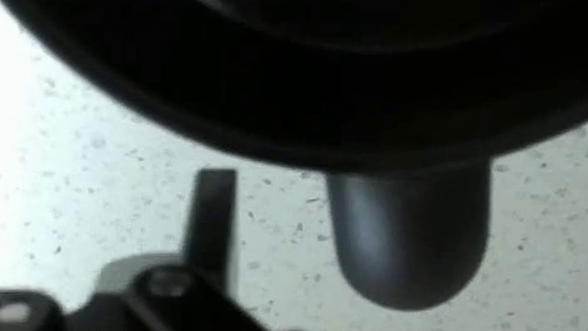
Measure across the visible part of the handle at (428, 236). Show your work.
Physical size ≈ 2.7 cm
Edges: (336, 245), (487, 231)
Size in pixels = √((487 − 336)² + (245 − 231)²) = 152 px
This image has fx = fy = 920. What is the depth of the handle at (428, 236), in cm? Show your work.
Depth = focal length × physical size ÷ size in pixels = 920 × 2.7 ÷ 152 = 16.3 cm
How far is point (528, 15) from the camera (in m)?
0.15
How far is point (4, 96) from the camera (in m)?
0.33
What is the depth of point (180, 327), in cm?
10.9
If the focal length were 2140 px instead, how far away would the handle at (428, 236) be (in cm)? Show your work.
Depth = focal length × physical size ÷ size in pixels = 2140 × 2.7 ÷ 152 = 38.0 cm
